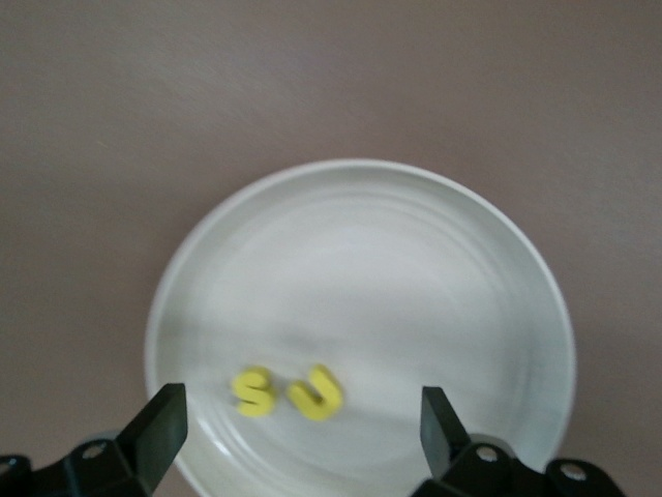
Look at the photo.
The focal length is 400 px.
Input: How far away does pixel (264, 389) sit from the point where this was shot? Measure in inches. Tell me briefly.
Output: About 8.2 inches.
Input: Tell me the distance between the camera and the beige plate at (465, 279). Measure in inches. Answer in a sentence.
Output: It's about 7.7 inches away.
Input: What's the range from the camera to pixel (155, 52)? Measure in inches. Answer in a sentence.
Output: The camera is 7.8 inches from pixel (155, 52).
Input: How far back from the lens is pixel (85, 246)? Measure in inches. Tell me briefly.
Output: 8.4 inches.
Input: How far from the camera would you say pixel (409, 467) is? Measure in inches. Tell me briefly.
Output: 8.4 inches from the camera.
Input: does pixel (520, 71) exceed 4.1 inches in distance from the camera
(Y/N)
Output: Y
